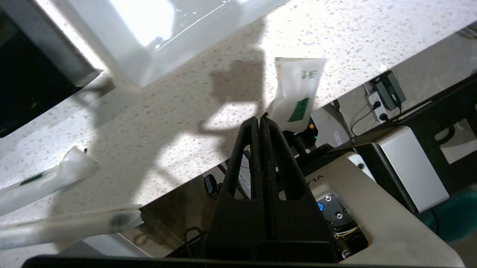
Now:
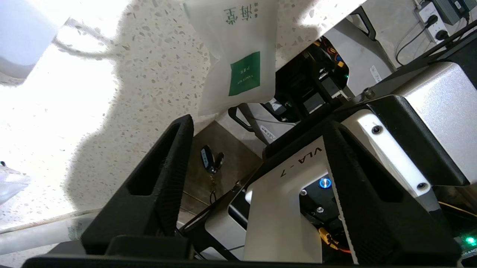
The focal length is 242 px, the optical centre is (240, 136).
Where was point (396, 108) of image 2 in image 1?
[373, 152]
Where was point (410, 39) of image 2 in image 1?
[361, 116]
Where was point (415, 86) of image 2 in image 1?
[385, 139]
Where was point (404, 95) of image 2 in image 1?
[379, 144]
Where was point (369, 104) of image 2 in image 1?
[355, 148]
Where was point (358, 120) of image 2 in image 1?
[349, 157]
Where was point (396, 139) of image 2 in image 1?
[372, 174]
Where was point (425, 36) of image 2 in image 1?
[372, 115]
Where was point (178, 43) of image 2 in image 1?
[259, 84]
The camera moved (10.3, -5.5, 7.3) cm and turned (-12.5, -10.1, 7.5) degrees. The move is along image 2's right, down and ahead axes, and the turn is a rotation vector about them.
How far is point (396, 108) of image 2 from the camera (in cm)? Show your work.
Match in image 1: (373, 152)
Lens distortion: small
Corrected for the turn = (373, 152) rotated by (12.5, 10.1, -7.5) degrees = (436, 74)
Parallax in x = 436 - 396 = 40 px
Pixels from centre = 436 - 240 = 196 px
Depth = (focal length · move right - pixels from centre · move ahead) / parallax = (242 · 10.3 - 196 · 7.3) / 40 = (2492.6 - 1430.8) / 40 = 1061.8 / 40 = 26.5 cm
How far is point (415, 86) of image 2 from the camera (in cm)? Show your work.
Match in image 1: (385, 139)
Lens distortion: small
Corrected for the turn = (385, 139) rotated by (12.5, 10.1, -7.5) degrees = (452, 56)
Parallax in x = 452 - 415 = 37 px
Pixels from centre = 452 - 240 = 212 px
Depth = (focal length · move right - pixels from centre · move ahead) / parallax = (242 · 10.3 - 212 · 7.3) / 37 = (2492.6 - 1547.6) / 37 = 945 / 37 = 25.5 cm
